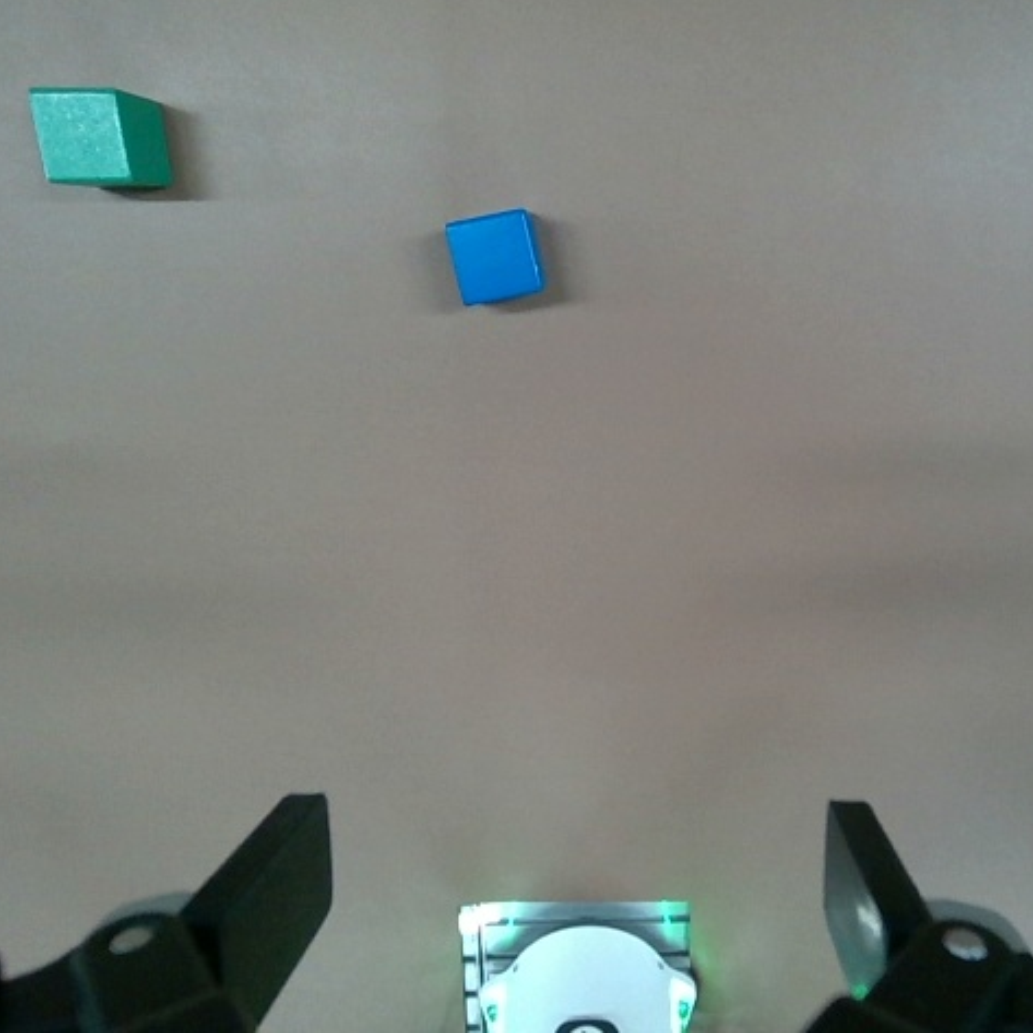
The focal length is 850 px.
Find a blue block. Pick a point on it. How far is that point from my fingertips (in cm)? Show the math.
Where the fingertips would meet: pixel (587, 820), depth ~ 16.4 cm
Blue block: pixel (494, 247), depth ~ 51.0 cm
Ahead = object depth - fingertip depth = 51.0 - 16.4 = 34.6 cm
Right of the fingertips ~ -7.9 cm
Down from the fingertips ~ -22.0 cm
Distance = sqrt(ahead**2 + right**2 + down**2) = sqrt(34.6**2 + (-7.9)**2 + (-22.0)**2) = 41.8 cm
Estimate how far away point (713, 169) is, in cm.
54.6
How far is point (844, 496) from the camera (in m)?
0.616
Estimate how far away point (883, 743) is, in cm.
68.1
